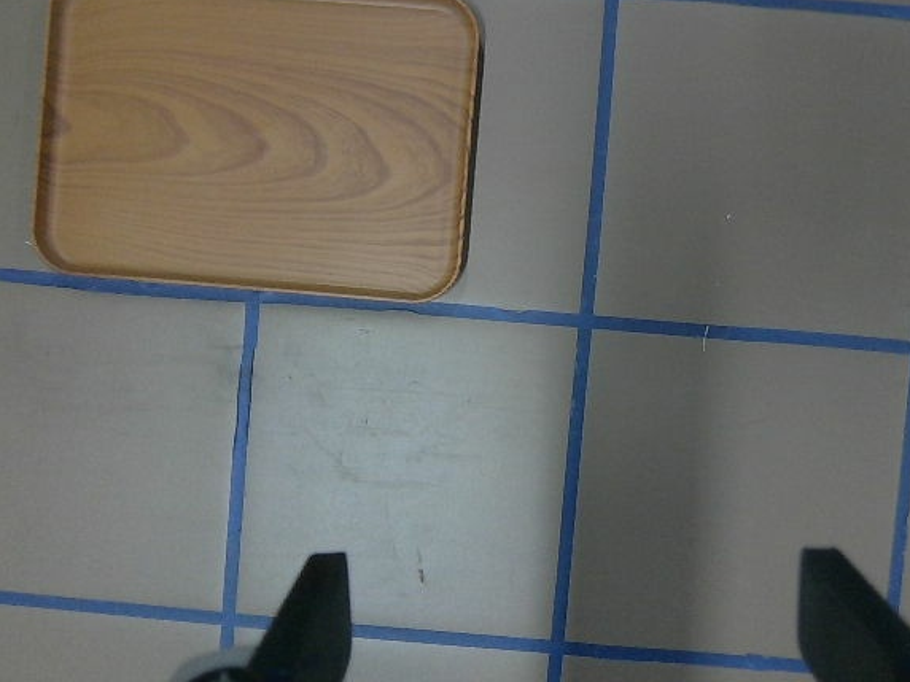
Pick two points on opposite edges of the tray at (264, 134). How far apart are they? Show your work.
True size ≈ 30.8 cm
Edge pixels: (45, 115), (470, 150)
Size in the image = √((470 − 45)² + (150 − 115)²) = 426 px
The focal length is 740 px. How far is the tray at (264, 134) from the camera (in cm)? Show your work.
Depth = focal length × true size ÷ size in the image = 740 × 30.8 ÷ 426 = 53.5 cm
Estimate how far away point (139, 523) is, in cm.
53.7
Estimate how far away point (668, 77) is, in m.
0.529
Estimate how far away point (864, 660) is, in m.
0.118
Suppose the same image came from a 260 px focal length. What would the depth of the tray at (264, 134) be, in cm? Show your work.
Depth = focal length × true size ÷ size in the image = 260 × 30.8 ÷ 426 = 18.8 cm
